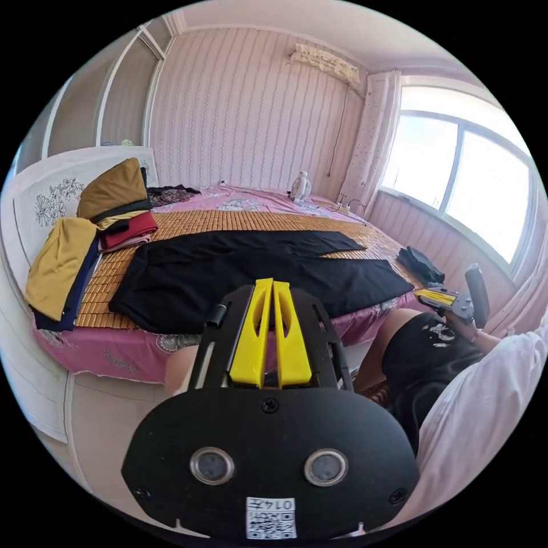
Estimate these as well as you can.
How far away does the black long pants at pixel (257, 268) sit from the point where this was shot, in m?
approximately 0.563 m

Depth comparison between the spot at (282, 204) and the woven bamboo mat at pixel (228, 220): which is farther?
the spot at (282, 204)

the depth at the spot at (323, 367), in m?
approximately 0.063 m

Give me the range from the camera to the spot at (228, 257). (Unit: m)
approximately 0.569 m

Nearer to camera: the spot at (294, 154), or the spot at (200, 297)?
the spot at (200, 297)

Where along the depth axis is the spot at (236, 254), counting from the camera, in m?
approximately 0.588 m

